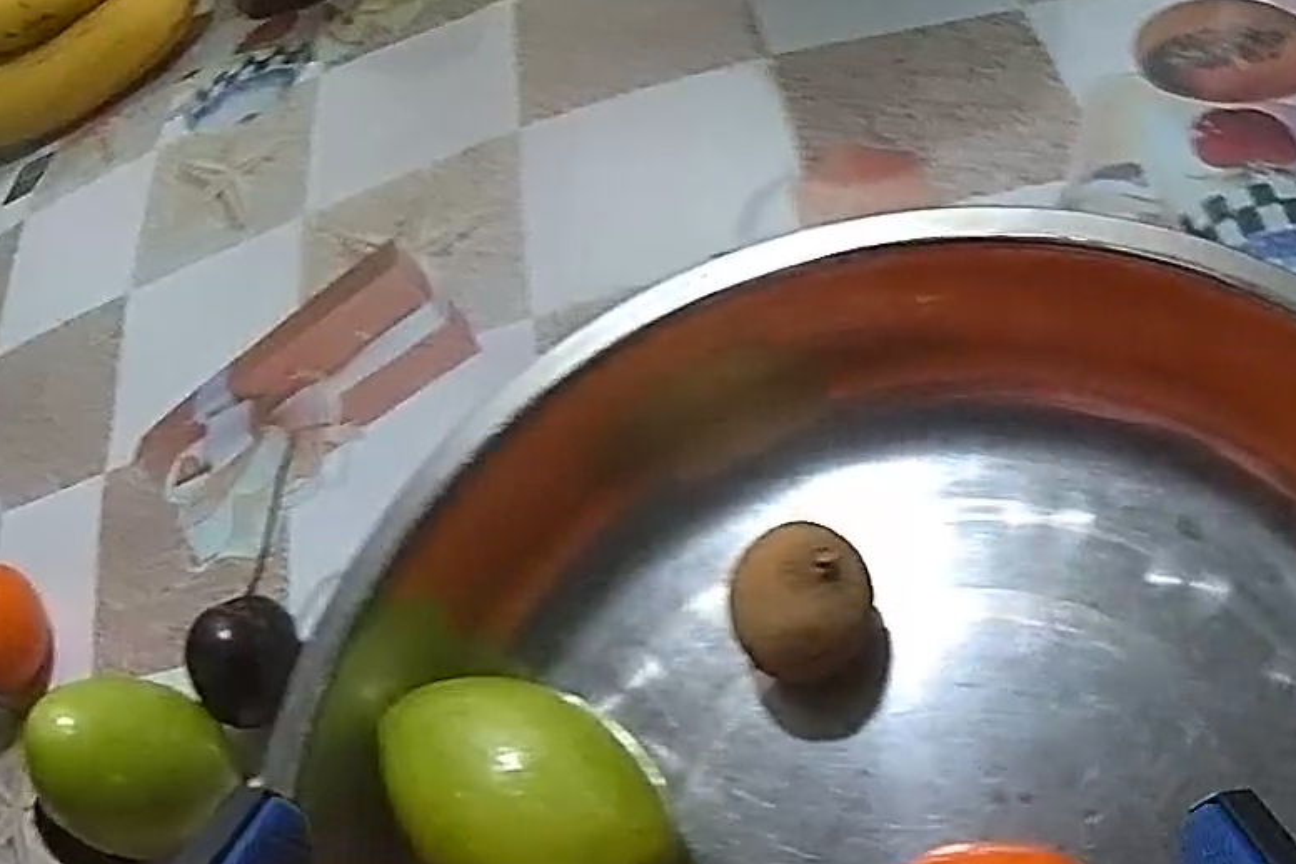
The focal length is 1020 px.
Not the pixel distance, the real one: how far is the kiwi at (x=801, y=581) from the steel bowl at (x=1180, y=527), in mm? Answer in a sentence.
Between the kiwi at (x=801, y=581) and the steel bowl at (x=1180, y=527), the distance is 72 millimetres.
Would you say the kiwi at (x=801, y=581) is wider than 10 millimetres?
yep
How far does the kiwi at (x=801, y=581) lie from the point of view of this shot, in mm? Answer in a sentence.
The estimated depth of the kiwi at (x=801, y=581) from the camera is 165 millimetres.
